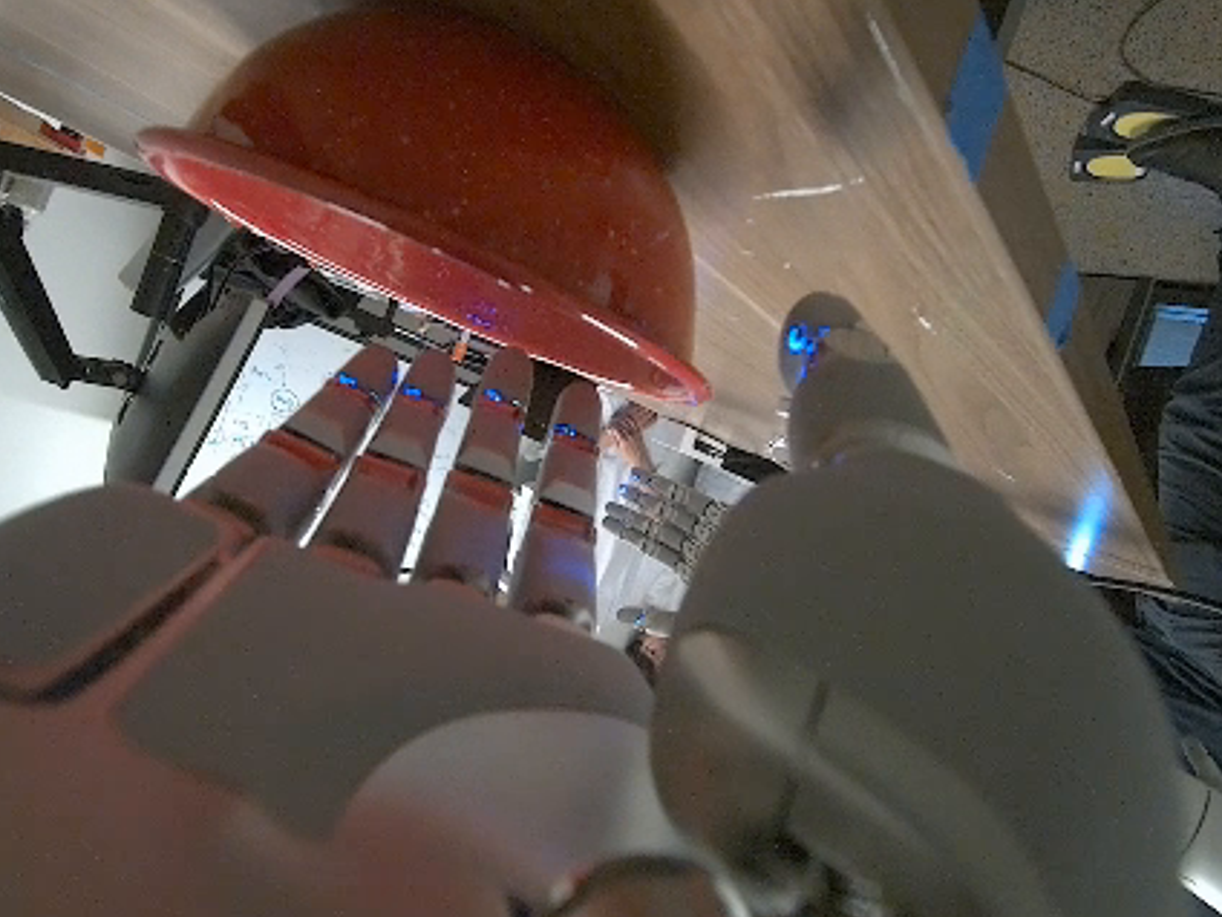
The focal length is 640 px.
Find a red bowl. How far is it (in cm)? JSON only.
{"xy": [445, 168], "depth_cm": 12.1}
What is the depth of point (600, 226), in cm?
13.2
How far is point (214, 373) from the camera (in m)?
0.78
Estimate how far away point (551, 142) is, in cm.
13.0
